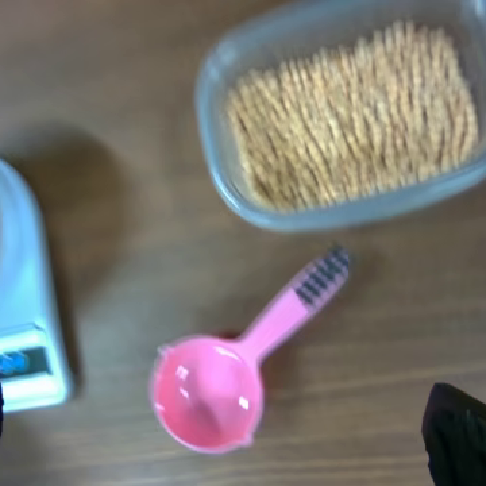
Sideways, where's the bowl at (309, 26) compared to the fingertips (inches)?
2 in right.

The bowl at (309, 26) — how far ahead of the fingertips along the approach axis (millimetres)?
202 mm.

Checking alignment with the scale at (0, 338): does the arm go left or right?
Left.

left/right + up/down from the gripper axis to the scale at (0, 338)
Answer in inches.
7 in left; 5 in down.

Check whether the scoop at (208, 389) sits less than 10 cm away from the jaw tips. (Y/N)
N.

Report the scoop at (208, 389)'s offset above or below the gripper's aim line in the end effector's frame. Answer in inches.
6 in down.

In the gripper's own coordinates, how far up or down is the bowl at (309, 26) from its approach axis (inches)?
3 in up.

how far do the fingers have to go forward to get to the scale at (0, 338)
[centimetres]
21 cm.

